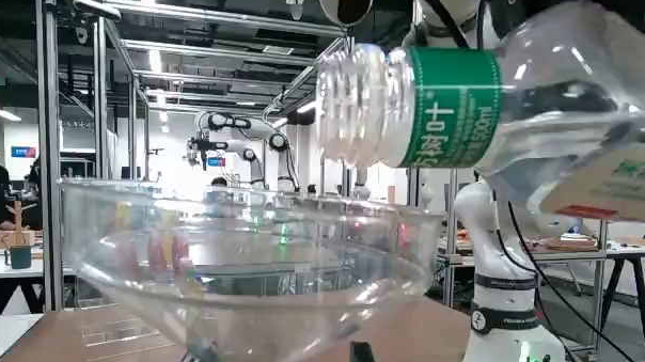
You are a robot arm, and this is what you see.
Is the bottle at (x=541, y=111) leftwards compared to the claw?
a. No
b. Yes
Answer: a. No
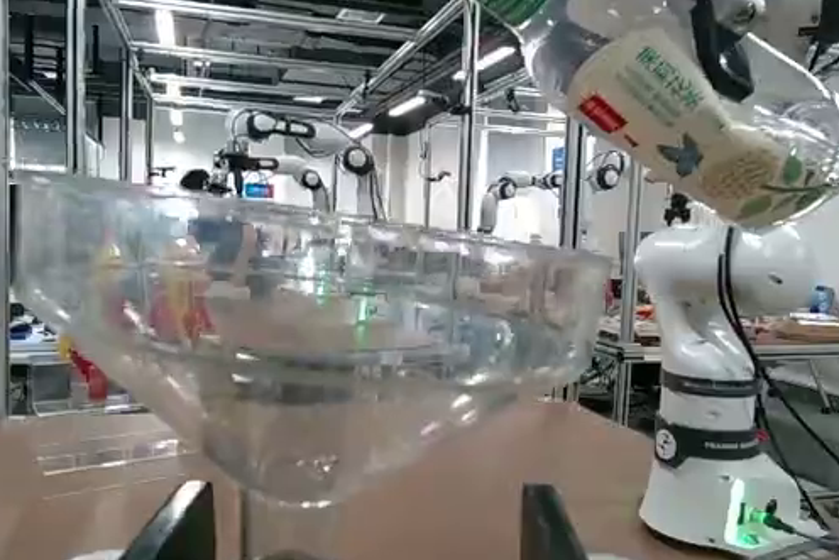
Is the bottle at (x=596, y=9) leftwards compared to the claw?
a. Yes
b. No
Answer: b. No
